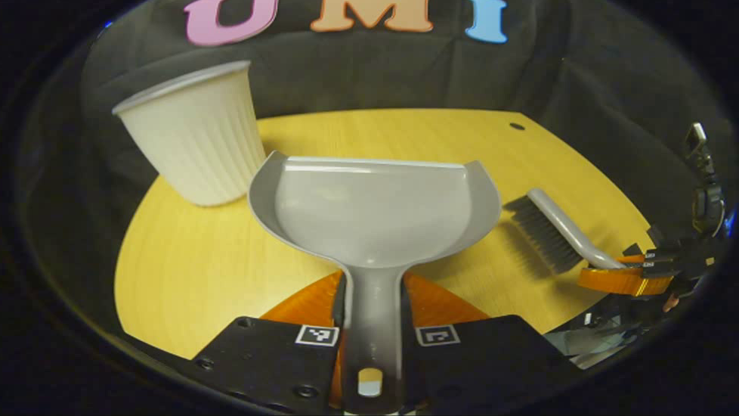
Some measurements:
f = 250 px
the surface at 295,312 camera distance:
0.09 m
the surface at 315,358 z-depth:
0.06 m
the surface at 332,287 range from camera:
0.12 m
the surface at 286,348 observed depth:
0.06 m
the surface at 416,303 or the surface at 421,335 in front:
the surface at 421,335
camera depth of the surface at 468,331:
0.07 m
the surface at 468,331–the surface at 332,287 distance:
0.07 m
